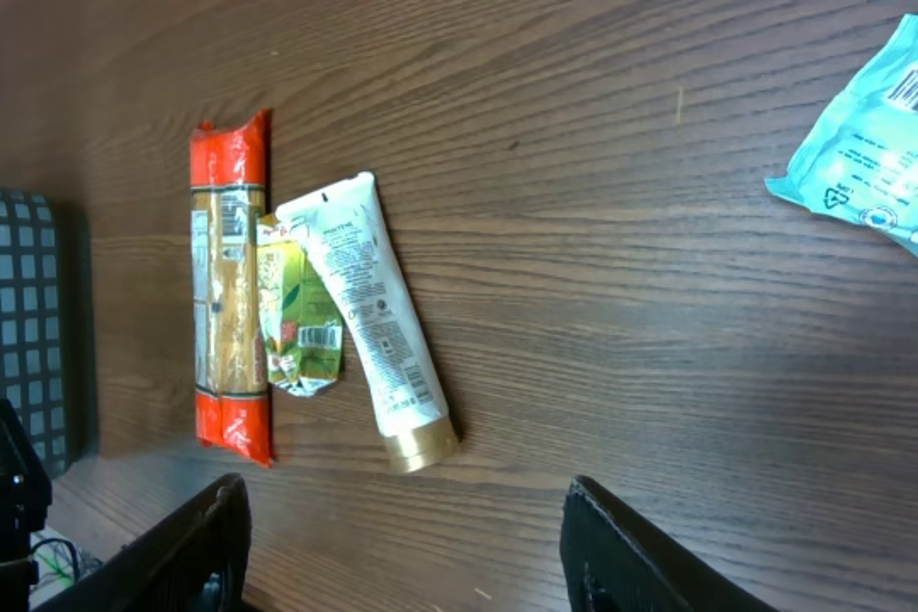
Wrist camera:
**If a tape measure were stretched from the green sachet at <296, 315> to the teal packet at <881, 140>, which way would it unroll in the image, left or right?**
right

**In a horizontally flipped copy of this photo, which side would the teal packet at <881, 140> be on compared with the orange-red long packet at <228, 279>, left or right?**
left

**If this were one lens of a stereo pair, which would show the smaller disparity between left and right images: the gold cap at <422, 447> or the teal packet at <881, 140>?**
the gold cap

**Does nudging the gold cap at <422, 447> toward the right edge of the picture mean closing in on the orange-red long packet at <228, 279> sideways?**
no

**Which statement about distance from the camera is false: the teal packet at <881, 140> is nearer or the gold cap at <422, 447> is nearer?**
the gold cap is nearer

